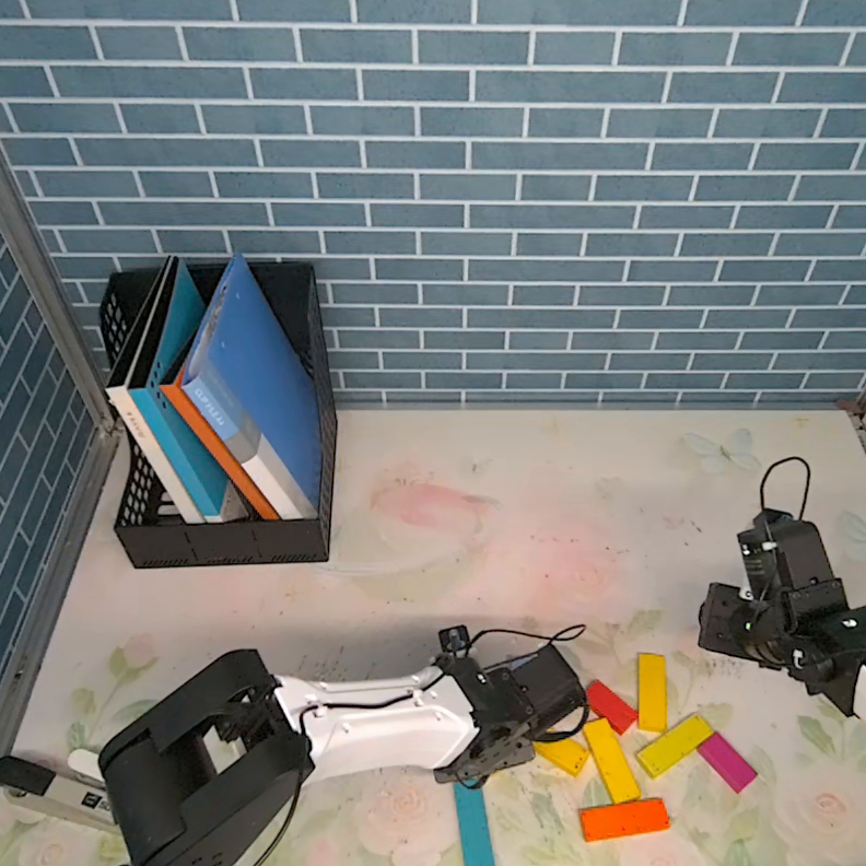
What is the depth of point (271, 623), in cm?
100.1
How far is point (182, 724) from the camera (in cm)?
48.8
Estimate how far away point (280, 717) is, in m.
0.496
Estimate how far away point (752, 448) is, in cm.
120.3
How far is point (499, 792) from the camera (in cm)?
86.8
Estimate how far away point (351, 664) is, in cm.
96.5
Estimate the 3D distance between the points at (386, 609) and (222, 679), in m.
0.520
